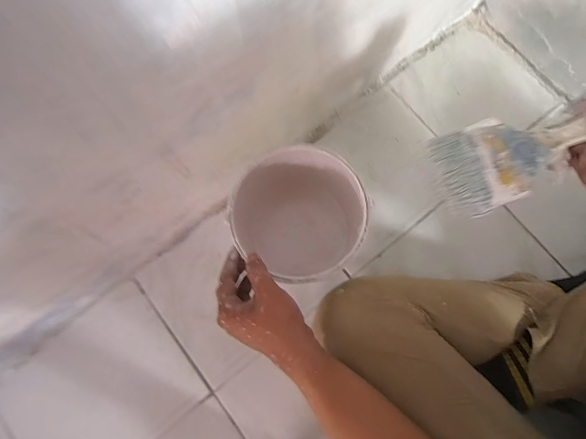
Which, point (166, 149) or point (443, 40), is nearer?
point (166, 149)

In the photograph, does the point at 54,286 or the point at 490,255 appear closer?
the point at 54,286

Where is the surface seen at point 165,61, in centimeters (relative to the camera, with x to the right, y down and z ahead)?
(-11.0, -13.8, 29.0)

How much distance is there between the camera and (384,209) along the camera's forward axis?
615 millimetres

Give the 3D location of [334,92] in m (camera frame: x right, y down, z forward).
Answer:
(0.072, -0.218, 0.572)

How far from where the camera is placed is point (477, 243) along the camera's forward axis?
0.614 metres

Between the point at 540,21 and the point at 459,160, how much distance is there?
1.529 ft

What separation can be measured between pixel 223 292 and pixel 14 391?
0.500 m

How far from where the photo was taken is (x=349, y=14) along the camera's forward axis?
41.8 centimetres

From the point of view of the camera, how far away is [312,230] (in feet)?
1.984

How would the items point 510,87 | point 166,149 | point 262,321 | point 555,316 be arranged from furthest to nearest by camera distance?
point 510,87 → point 555,316 → point 166,149 → point 262,321

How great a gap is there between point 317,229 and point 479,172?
304 mm

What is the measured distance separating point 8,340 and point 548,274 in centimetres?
92.1

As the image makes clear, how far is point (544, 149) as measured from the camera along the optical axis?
335 millimetres

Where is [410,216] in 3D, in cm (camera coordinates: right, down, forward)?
(21.7, -0.6, 61.6)

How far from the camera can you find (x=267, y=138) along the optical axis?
0.539 metres

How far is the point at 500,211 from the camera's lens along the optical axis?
2.007ft

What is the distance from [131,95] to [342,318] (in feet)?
1.098

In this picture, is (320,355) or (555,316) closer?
(320,355)

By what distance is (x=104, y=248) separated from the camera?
499 millimetres

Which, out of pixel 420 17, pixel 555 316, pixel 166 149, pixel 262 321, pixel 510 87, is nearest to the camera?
pixel 262 321

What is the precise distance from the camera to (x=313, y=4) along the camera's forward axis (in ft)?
1.167

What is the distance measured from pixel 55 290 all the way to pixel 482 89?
2.797 ft
